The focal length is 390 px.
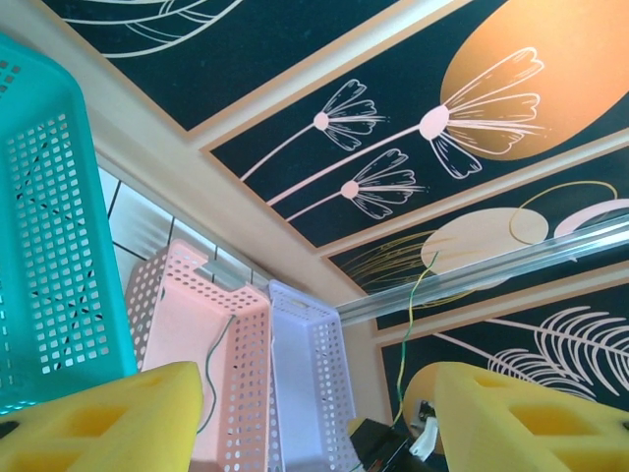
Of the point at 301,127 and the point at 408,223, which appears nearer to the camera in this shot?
the point at 301,127

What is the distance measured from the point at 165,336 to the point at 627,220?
0.850m

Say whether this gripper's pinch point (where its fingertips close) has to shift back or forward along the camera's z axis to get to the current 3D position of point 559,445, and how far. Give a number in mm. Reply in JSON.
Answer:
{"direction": "back", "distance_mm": 35}

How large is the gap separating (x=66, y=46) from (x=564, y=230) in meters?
0.883

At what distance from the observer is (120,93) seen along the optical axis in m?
0.485

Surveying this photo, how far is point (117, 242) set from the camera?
0.509m

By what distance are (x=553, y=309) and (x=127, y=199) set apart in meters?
0.799

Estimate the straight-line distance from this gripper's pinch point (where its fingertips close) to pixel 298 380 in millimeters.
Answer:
709

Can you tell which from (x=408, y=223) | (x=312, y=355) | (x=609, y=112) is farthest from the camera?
(x=312, y=355)

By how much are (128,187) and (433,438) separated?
54.4 cm

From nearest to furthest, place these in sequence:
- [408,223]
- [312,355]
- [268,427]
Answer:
1. [268,427]
2. [408,223]
3. [312,355]

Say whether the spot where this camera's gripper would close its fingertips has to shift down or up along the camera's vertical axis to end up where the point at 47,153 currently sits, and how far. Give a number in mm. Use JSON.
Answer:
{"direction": "up", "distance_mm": 122}

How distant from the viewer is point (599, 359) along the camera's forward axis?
69.0 cm

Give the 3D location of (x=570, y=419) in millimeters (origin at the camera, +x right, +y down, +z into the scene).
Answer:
(45, 32, 68)

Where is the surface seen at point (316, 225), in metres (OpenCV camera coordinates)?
(0.008, -0.023, 0.727)

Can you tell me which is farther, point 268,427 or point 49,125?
point 268,427

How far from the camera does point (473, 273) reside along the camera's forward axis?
2.855ft

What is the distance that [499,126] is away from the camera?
55.9 centimetres

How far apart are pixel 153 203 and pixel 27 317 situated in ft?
0.849

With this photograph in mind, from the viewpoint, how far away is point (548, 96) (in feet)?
1.709

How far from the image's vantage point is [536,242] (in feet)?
2.651

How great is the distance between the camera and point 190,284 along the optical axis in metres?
0.560

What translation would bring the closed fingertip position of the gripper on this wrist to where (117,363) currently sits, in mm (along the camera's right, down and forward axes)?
(-176, 78, 252)

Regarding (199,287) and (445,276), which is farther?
(445,276)

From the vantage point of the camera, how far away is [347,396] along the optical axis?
0.760 meters

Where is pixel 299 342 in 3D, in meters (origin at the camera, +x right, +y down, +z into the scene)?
(-0.028, 0.217, 0.810)

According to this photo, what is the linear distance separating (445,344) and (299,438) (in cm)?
37.3
